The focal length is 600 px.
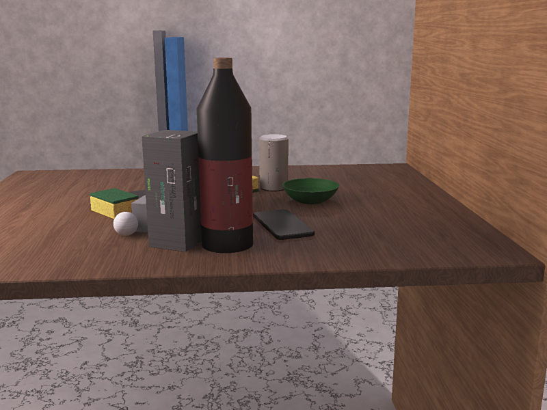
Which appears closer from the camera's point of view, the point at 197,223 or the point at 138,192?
the point at 197,223

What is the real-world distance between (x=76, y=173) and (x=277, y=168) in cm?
55.8

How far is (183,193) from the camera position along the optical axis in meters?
0.959

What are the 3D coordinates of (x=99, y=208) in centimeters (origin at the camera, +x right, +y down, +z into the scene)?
(-34.7, 0.6, 118.8)

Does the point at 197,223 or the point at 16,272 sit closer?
the point at 16,272

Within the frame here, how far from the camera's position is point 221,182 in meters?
0.948

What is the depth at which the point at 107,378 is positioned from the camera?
6.529 ft

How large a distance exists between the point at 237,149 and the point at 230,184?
0.056 m

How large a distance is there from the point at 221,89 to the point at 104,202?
0.391 metres

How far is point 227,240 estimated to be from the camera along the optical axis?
0.975 m

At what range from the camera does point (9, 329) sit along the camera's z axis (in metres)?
2.317

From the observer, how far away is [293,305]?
2.511m

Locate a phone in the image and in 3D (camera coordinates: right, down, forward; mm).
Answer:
[283, 224], at (18, 36, 1100)

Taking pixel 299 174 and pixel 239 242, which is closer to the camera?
pixel 239 242

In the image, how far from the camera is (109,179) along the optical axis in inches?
58.09

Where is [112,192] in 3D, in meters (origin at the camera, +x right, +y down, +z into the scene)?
(-0.327, -0.026, 1.211)

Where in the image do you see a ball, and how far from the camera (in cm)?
(125, 223), 104.3 cm

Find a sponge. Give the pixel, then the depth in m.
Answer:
(112, 202), 1.148 m

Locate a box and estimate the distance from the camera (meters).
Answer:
(172, 189), 0.963 meters

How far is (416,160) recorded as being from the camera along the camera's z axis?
156.0 centimetres

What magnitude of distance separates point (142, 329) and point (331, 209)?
4.433 feet
